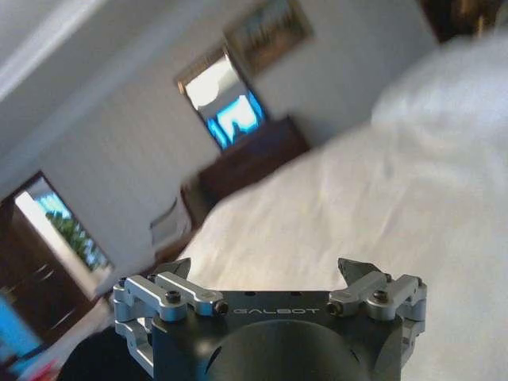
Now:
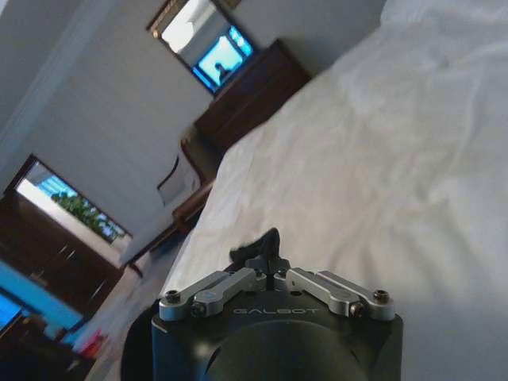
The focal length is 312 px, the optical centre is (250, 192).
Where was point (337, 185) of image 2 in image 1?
[285, 255]
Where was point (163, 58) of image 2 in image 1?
[182, 109]
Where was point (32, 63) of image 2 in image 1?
[65, 92]
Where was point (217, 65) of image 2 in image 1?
[234, 123]
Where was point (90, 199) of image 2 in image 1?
[82, 224]
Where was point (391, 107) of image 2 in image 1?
[344, 199]
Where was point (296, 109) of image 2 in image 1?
[283, 181]
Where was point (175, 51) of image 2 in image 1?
[196, 106]
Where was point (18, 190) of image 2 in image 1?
[16, 201]
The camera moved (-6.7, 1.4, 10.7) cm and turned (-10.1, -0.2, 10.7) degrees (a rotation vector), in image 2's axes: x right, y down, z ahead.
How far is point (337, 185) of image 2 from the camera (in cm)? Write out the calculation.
Match in image 1: (285, 255)
Lens distortion: small
With the camera's turn undone = (285, 255) rotated by (10.1, 0.2, -10.7) degrees = (291, 192)
Parallax in x = 291 − 337 = -46 px
Pixels from centre = 291 − 250 = 41 px
Depth = (focal length × move right − pixels from centre × move ahead) ÷ parallax = (312 × (-6.7) − 41 × 10.7) ÷ (-46) = (-2090.4 − 438.7) ÷ (-46) = -2529.1 ÷ (-46) = 55.0 cm
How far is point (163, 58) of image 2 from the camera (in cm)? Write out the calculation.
Match in image 1: (182, 109)
Lens distortion: small
With the camera's turn undone = (182, 109) rotated by (10.1, 0.2, -10.7) degrees = (159, 62)
Parallax in x = 159 − 163 = -4 px, too small to triangulate
Estimated depth ≈ 331.6 cm
